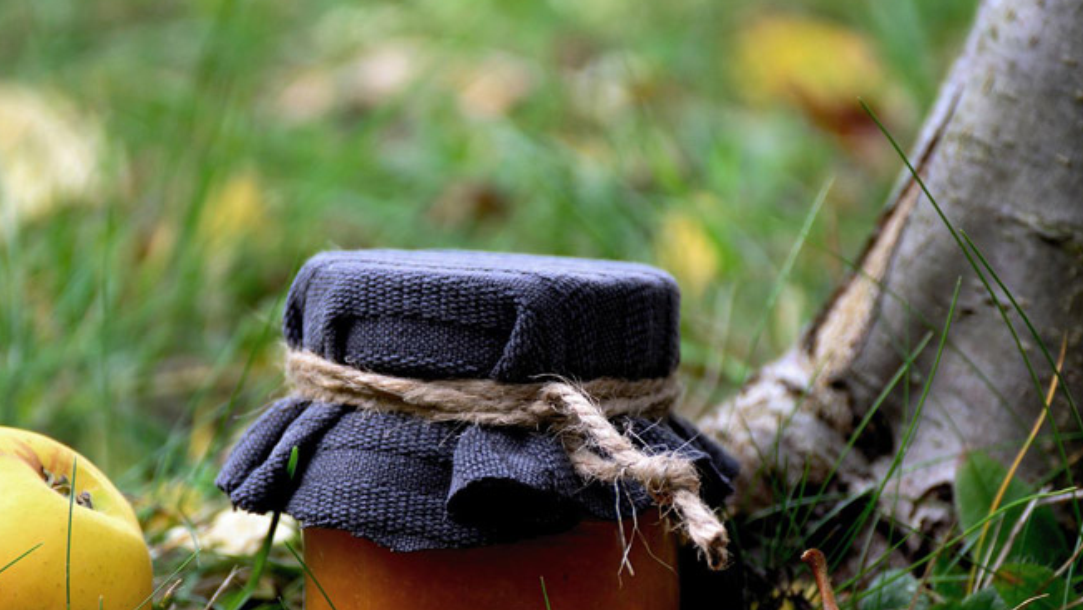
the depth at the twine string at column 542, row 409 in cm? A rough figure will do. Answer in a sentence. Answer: The estimated depth of the twine string at column 542, row 409 from the camera is 43 cm.
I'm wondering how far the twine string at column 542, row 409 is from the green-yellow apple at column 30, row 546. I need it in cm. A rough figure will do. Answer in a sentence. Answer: The distance separating the green-yellow apple at column 30, row 546 and the twine string at column 542, row 409 is roughly 12 cm.
